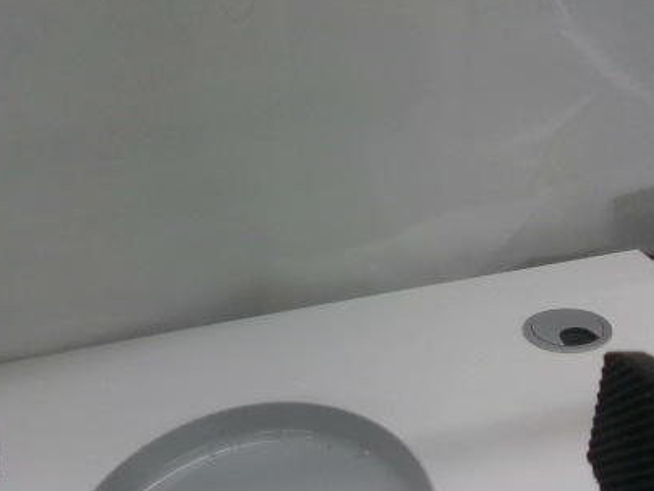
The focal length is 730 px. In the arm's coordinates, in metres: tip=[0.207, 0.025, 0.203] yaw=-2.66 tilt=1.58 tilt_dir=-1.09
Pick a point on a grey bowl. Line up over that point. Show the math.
Grey bowl: pixel (267, 467)
Spot straight below the gripper: below the picture
Error right in the picture: about -0.030 m
Error up in the picture: about 0.243 m
Picture right, in the arm's axes = (cos(yaw), sin(yaw)) = (cos(-2.66), sin(-2.66)) = (-0.886, -0.463)
Picture up, in the arm's axes = (-sin(yaw), cos(yaw)) = (0.463, -0.886)
Move = error right * picture right + error up * picture up = -0.030 * (-0.886, -0.463) + 0.243 * (0.463, -0.886) = (0.139, -0.201) m
New position = tip + move = (0.207, 0.025) + (0.139, -0.201) = (0.346, -0.176) m
Length of the move = sqrt(0.139^2 + (-0.201)^2) = 0.244 m
Already lined up (within 0.02 m)? 0.244 >= 0.02, so no
